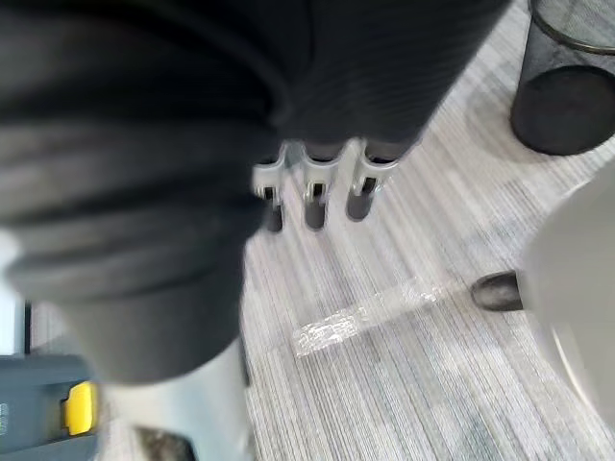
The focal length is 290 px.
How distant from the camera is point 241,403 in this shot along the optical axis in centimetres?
7.6

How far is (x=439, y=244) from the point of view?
0.572 m

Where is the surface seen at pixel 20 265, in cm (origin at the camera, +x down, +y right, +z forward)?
(0.4, -4.6, 4.8)

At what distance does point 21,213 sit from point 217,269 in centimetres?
3.2

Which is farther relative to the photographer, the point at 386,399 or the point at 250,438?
the point at 386,399

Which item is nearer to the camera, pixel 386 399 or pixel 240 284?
pixel 240 284

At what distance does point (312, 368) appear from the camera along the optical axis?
60.4 centimetres

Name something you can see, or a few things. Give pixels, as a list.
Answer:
- black mesh bin [566, 87]

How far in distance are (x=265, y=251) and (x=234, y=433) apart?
651 mm

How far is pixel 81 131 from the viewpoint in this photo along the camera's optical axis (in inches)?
1.63

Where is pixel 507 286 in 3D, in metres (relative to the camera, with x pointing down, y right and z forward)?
(0.076, 0.367, 0.508)

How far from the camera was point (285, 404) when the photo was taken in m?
0.610

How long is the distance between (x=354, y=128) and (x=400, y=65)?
18mm

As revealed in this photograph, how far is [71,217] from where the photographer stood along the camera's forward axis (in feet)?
0.151

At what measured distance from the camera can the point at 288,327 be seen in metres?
0.648

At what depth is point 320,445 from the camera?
1.851 ft

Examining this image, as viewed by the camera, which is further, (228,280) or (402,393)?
(402,393)

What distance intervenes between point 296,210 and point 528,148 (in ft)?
1.598
